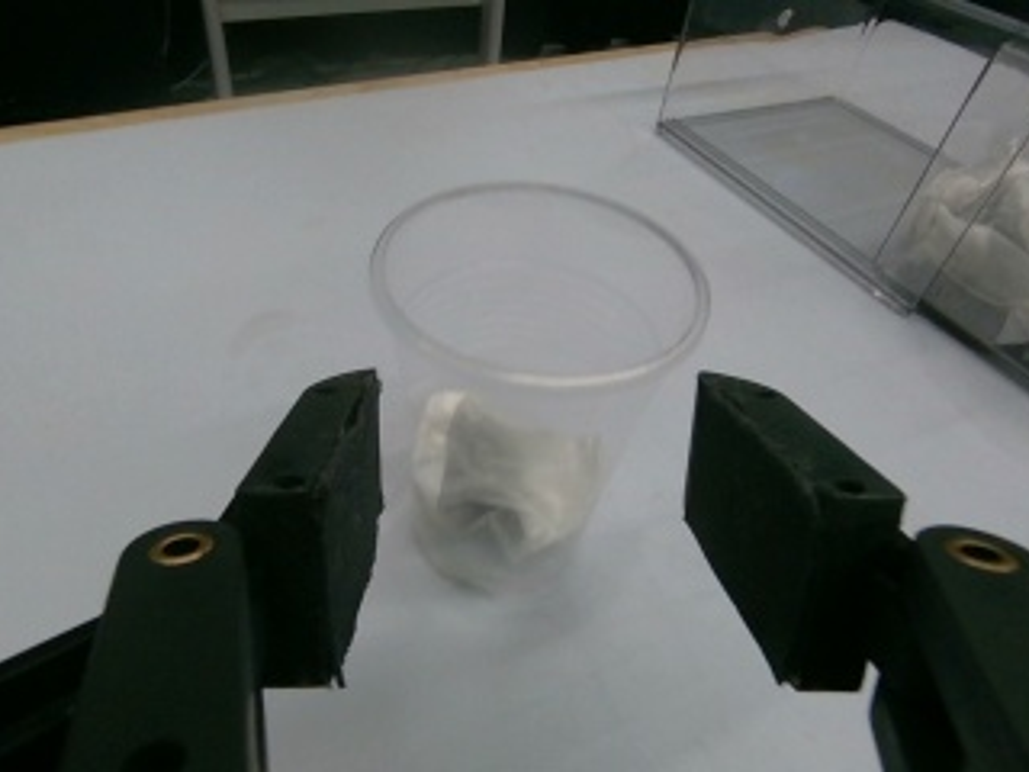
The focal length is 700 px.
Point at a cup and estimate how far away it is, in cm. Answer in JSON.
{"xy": [541, 297], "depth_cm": 17.8}
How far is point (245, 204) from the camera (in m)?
0.328
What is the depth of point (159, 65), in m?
1.554
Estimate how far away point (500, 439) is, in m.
0.145
